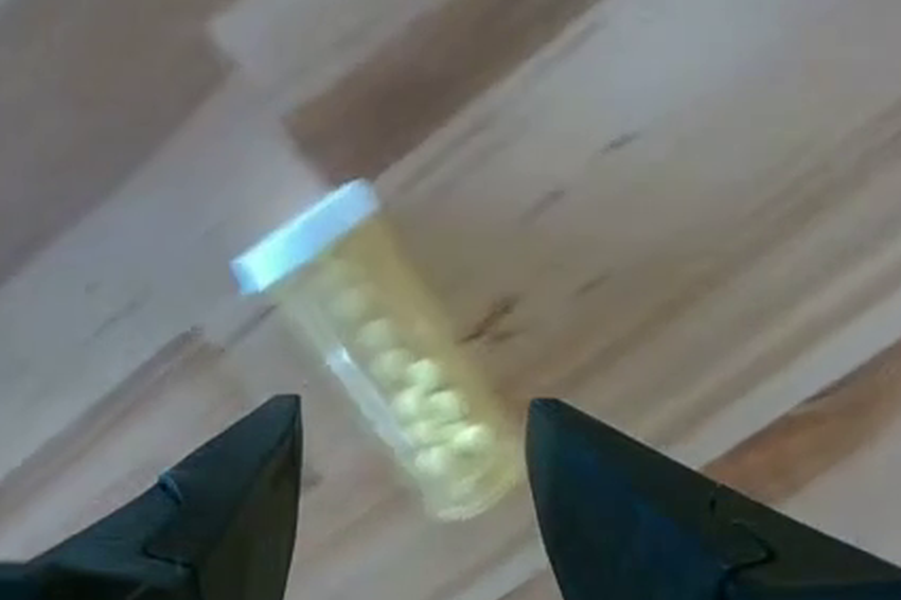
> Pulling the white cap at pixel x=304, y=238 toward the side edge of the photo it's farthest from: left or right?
Right
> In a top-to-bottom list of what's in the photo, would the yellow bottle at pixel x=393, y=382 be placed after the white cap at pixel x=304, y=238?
Yes
